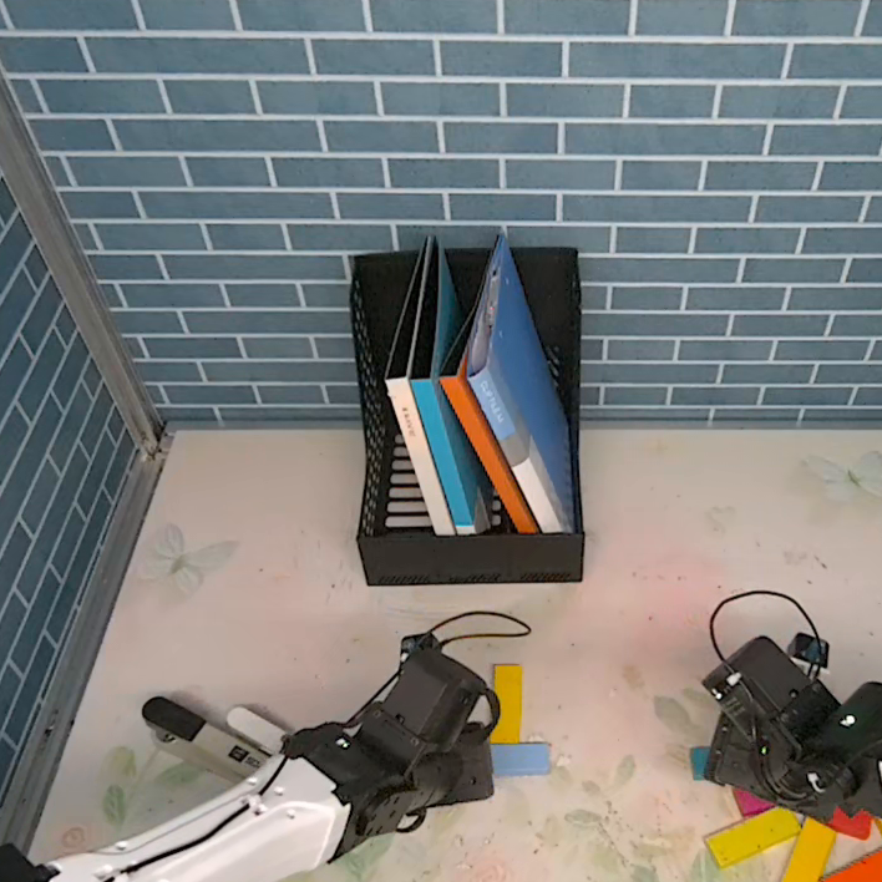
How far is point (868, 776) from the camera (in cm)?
59.8
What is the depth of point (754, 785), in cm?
77.6
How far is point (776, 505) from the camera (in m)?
1.167
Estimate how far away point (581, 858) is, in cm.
87.4
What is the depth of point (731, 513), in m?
1.159
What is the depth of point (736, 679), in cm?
68.0
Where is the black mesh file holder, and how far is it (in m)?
(470, 437), 0.920 m
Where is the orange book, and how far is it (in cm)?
(522, 523), 101.3 cm
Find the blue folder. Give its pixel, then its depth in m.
(526, 414), 0.965 m
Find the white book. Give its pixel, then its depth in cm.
(405, 399), 86.0 cm
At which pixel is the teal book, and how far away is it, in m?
(447, 431), 0.898 m
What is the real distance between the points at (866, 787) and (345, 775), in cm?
34.7
